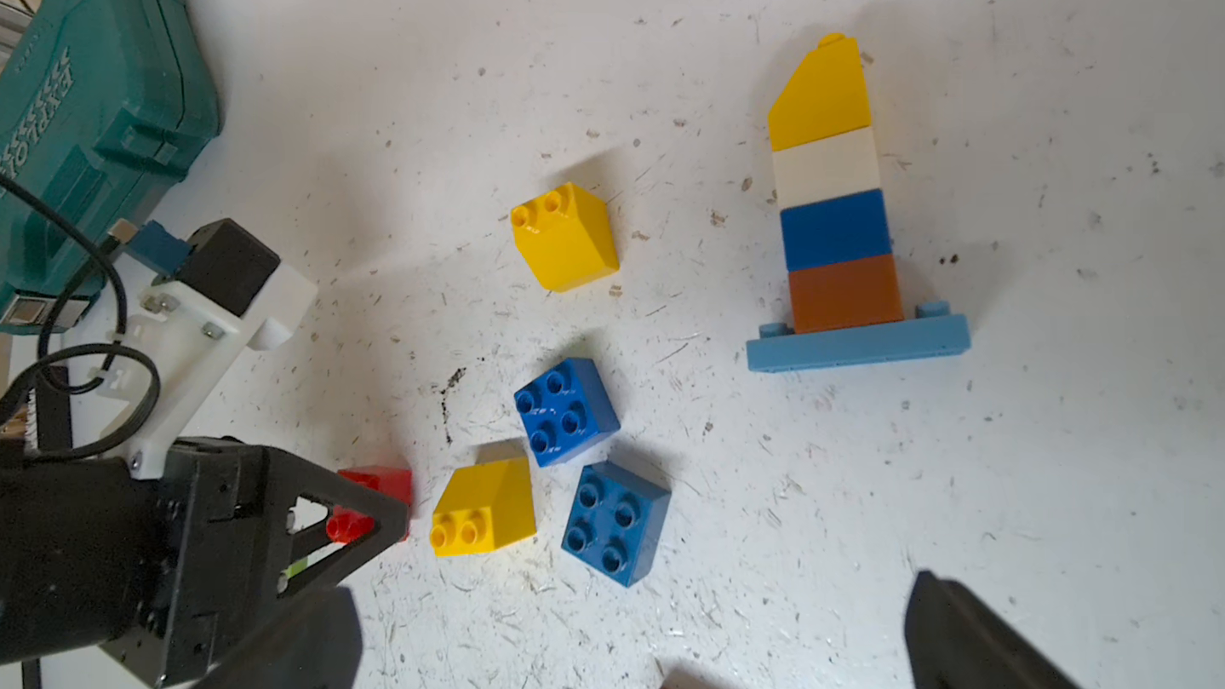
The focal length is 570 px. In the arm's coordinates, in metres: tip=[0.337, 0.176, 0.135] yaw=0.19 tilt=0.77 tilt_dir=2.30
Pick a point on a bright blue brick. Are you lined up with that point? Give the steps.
Bright blue brick: at (838, 229)
Spot straight below the gripper: (782, 510)
Offset right in the picture ≈ 0.028 m
Offset up in the picture ≈ 0.086 m
Picture right, in the arm's axes = (cos(yaw), sin(yaw)) = (cos(0.19), sin(0.19)) = (0.982, 0.189)
Picture up, in the arm's axes = (-sin(yaw), cos(yaw)) = (-0.189, 0.982)
Move = offset right · picture right + offset up · picture up = 0.028 · (0.982, 0.189) + 0.086 · (-0.189, 0.982) = (0.011, 0.090) m
Target = tip + move = (0.337, 0.176) + (0.011, 0.090) = (0.348, 0.266) m
Length of the move = √(0.011² + 0.090²) = 0.091 m
Lined up (within 0.02 m)? 0.091 ≥ 0.02, so no
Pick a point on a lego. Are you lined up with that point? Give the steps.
Lego: at (560, 226)
Spot straight below the gripper: (782, 510)
Offset right in the picture ≈ -0.077 m
Offset up in the picture ≈ 0.101 m
Picture right, in the arm's axes = (cos(yaw), sin(yaw)) = (cos(0.19), sin(0.19)) = (0.982, 0.189)
Picture up, in the arm's axes = (-sin(yaw), cos(yaw)) = (-0.189, 0.982)
Move = offset right · picture right + offset up · picture up = -0.077 · (0.982, 0.189) + 0.101 · (-0.189, 0.982) = (-0.095, 0.085) m
Target = tip + move = (0.337, 0.176) + (-0.095, 0.085) = (0.242, 0.261) m
Length of the move = √((-0.095)² + 0.085²) = 0.127 m
Lined up (within 0.02 m)? 0.127 ≥ 0.02, so no
